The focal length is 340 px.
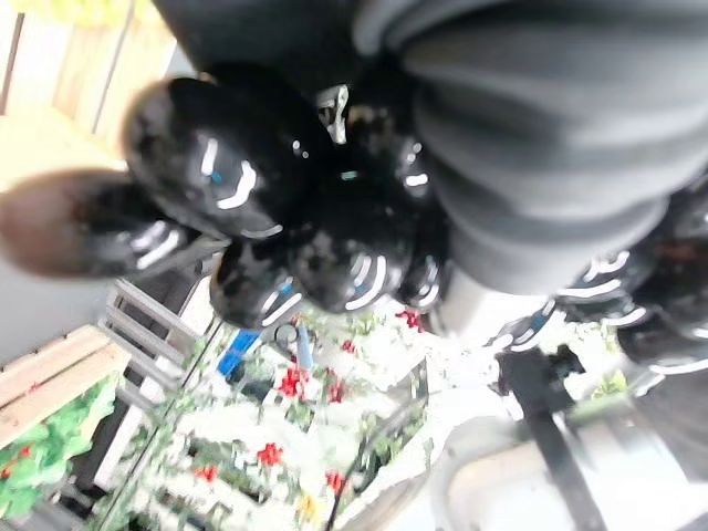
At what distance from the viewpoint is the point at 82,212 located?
0.285 feet

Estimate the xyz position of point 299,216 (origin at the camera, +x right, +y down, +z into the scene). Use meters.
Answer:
(-0.017, -0.018, 0.092)

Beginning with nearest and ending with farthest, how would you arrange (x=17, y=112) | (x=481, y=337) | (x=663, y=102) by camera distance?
(x=663, y=102)
(x=481, y=337)
(x=17, y=112)

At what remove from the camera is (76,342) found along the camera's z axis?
826 mm

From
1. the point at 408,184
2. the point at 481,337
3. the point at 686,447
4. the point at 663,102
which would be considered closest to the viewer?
the point at 663,102

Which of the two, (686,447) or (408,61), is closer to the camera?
(408,61)

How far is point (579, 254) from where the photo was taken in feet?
0.238

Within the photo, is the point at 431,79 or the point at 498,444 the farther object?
the point at 498,444

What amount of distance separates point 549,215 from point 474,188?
0.58 inches

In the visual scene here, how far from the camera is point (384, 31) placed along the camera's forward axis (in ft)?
0.202

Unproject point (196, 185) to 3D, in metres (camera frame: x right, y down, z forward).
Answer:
(-0.039, -0.024, 0.082)

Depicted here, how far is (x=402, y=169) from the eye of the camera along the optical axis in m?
0.086

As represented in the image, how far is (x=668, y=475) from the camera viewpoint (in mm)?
214

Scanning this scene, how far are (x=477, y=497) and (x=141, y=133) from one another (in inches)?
11.18

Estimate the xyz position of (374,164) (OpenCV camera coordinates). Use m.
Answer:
(0.003, -0.031, 0.089)

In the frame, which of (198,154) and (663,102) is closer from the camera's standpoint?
(663,102)

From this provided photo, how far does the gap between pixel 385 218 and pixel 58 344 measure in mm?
997

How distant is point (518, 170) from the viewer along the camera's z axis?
6.1 centimetres

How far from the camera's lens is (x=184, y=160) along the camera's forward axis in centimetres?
8.7

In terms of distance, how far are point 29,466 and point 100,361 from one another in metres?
0.258

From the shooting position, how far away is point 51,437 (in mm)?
676

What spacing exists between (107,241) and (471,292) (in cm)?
10.0

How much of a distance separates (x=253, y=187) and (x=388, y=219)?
0.035 metres
